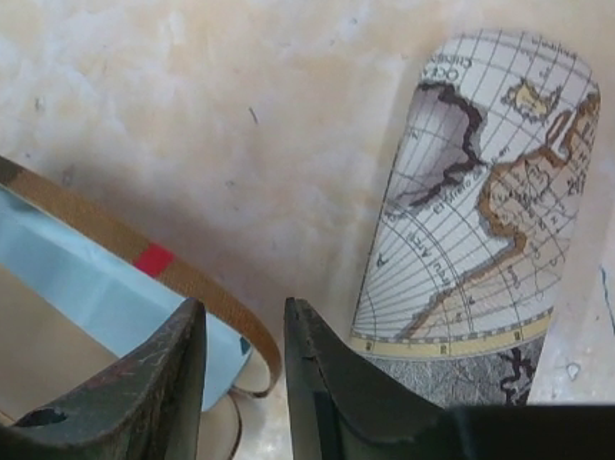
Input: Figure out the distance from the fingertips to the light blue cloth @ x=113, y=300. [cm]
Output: 10.1 cm
